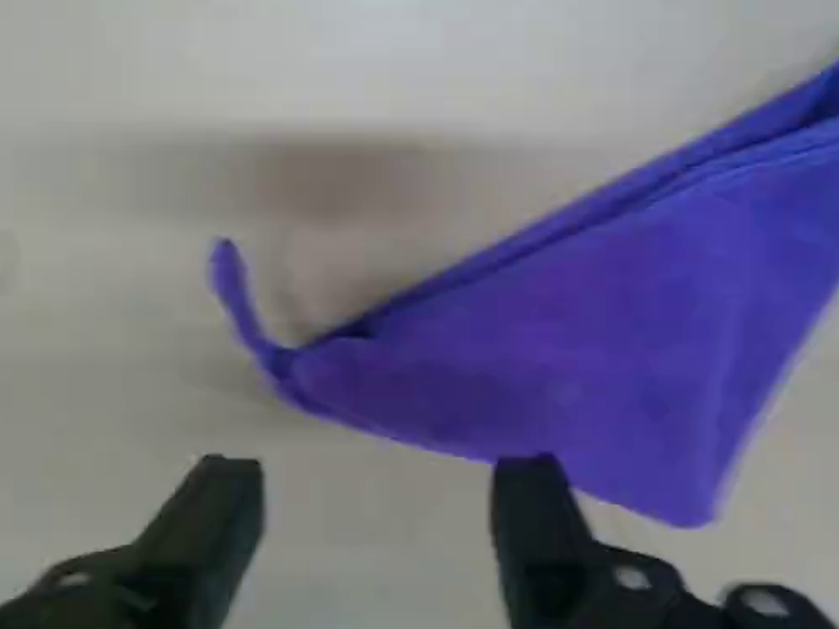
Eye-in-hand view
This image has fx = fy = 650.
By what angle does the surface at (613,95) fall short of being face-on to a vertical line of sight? 0 deg.
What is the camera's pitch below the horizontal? 69 deg.
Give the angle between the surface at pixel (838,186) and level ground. 18 deg.
